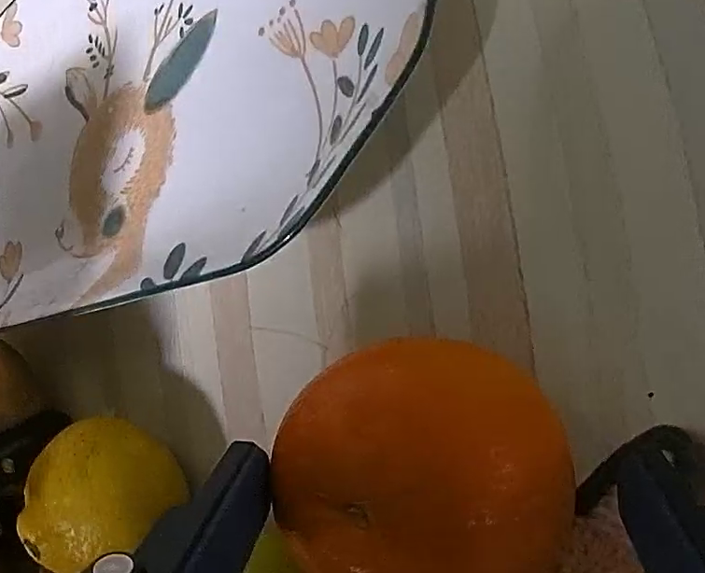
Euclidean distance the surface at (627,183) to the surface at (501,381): 0.061 meters
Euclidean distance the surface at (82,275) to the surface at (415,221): 0.119 meters
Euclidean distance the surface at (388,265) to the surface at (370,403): 0.058 meters
